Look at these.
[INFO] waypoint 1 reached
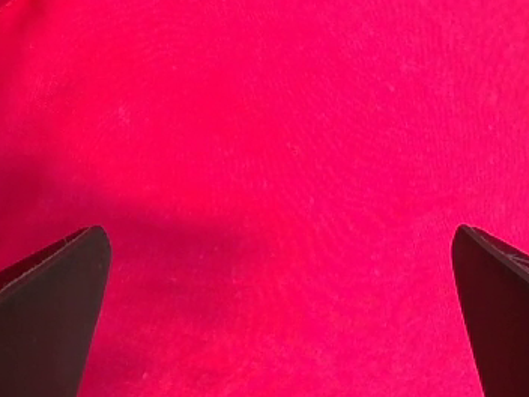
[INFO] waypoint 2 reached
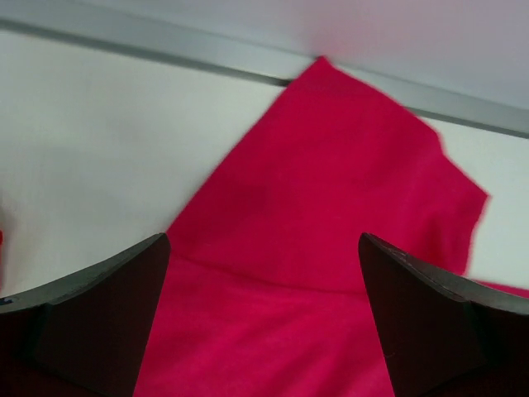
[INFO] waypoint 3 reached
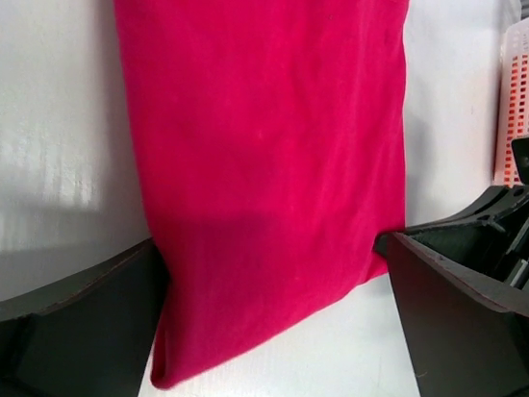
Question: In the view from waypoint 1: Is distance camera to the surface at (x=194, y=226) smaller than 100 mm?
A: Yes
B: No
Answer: B: No

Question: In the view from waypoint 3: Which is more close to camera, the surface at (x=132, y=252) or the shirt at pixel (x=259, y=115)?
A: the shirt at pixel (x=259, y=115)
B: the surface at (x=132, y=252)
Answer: B: the surface at (x=132, y=252)

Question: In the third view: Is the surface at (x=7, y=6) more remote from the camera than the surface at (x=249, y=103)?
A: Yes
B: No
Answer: B: No

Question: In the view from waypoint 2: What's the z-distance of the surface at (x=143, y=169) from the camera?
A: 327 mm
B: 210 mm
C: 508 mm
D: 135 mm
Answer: B: 210 mm

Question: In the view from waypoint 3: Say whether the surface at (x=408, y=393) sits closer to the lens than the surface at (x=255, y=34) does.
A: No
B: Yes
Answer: A: No

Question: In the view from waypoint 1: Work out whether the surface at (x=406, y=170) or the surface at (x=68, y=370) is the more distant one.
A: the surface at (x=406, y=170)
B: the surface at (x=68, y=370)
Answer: A: the surface at (x=406, y=170)

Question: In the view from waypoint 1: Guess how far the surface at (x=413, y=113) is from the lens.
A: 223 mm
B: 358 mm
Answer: A: 223 mm

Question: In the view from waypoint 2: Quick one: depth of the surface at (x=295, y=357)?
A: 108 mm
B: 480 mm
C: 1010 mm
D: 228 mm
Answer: D: 228 mm

